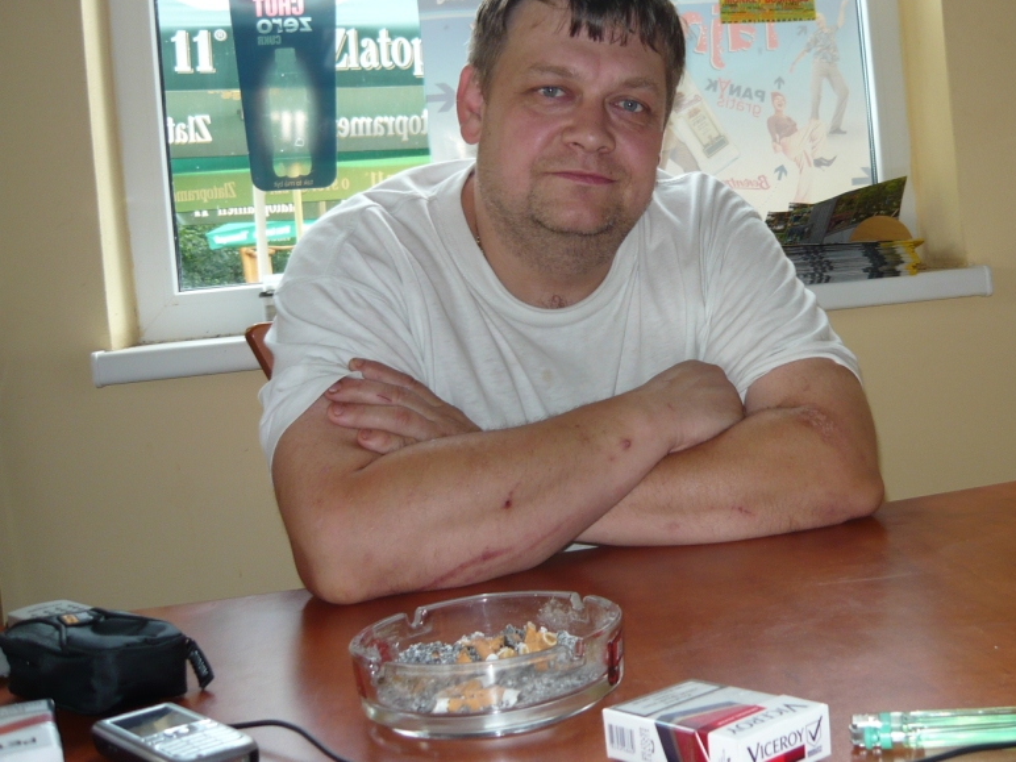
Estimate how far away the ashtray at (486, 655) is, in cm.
71.3
